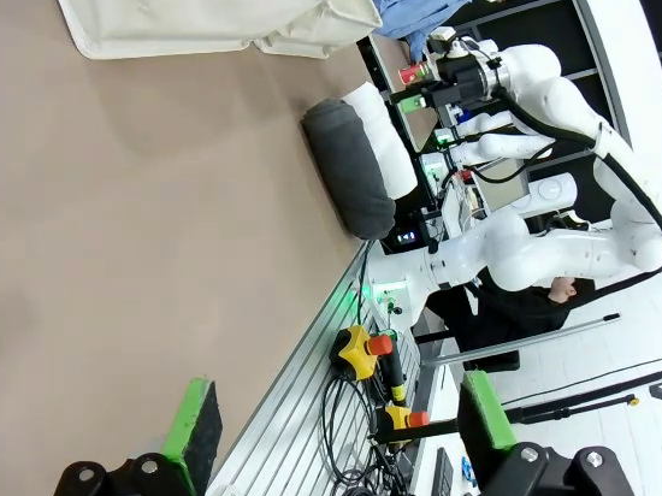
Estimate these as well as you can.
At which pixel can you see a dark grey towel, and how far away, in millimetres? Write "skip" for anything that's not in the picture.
(346, 166), 593 mm

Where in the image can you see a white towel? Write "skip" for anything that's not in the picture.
(384, 139)

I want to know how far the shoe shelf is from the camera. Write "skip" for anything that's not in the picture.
skip

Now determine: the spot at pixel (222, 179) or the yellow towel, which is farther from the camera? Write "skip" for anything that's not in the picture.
skip

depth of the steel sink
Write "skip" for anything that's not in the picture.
skip

